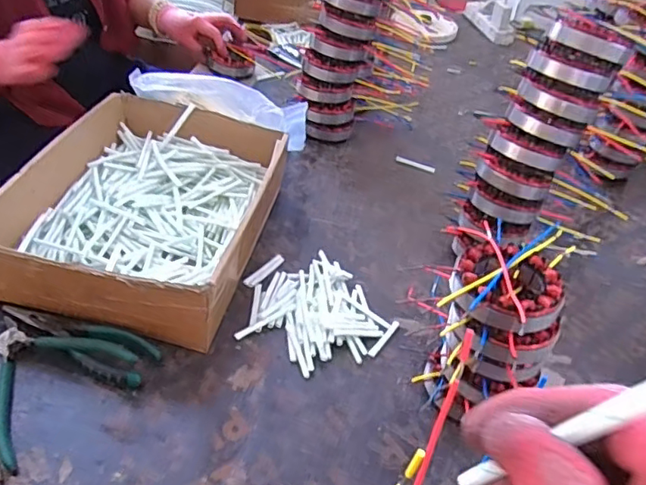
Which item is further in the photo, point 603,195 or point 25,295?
point 603,195

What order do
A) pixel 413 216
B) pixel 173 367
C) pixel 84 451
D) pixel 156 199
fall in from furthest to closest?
pixel 413 216, pixel 156 199, pixel 173 367, pixel 84 451

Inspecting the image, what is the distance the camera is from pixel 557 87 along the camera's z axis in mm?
596

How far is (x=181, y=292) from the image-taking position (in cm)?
48.1

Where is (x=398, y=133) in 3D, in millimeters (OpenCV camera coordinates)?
(127, -183, 939)

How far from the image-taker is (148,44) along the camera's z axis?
1.257 m

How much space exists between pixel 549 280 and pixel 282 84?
2.347 feet

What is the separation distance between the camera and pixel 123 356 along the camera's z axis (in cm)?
47.9

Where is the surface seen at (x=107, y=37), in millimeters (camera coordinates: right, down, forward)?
(-406, -385, 1035)

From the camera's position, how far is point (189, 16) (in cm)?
100.1

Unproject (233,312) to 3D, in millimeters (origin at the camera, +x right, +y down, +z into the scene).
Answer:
(-95, 74, 585)

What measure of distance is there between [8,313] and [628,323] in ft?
2.215

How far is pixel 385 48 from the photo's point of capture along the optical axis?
2.941 feet

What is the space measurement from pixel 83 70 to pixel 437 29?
2.534 ft

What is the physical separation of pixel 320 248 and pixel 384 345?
0.156 metres

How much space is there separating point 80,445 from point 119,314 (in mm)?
129

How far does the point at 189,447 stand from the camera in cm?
46.5

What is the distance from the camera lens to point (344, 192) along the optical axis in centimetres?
79.0

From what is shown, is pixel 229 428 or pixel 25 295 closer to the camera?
pixel 229 428

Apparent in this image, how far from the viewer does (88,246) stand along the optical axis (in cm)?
59.1

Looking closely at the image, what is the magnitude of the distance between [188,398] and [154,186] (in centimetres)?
29.4

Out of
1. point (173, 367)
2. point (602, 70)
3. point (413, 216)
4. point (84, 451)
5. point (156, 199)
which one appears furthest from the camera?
point (413, 216)
